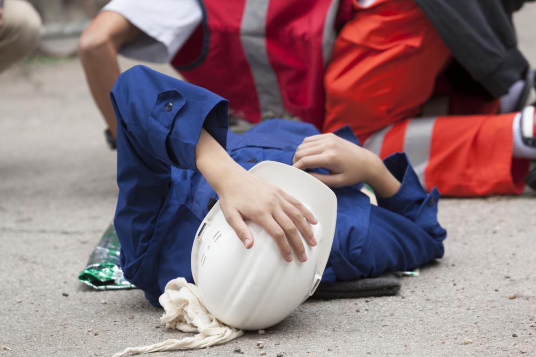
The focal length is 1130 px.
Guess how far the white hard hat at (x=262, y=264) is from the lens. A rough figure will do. 1.7 m
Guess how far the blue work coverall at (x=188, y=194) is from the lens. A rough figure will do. 2.0 m
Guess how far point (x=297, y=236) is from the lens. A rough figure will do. 1.7 m
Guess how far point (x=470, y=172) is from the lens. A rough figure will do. 2.7 m
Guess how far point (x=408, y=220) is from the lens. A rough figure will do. 2.1 m
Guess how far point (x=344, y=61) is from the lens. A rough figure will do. 2.7 m
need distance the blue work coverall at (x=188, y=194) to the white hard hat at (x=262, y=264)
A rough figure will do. 0.3 m
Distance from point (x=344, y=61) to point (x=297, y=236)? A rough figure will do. 1.1 m
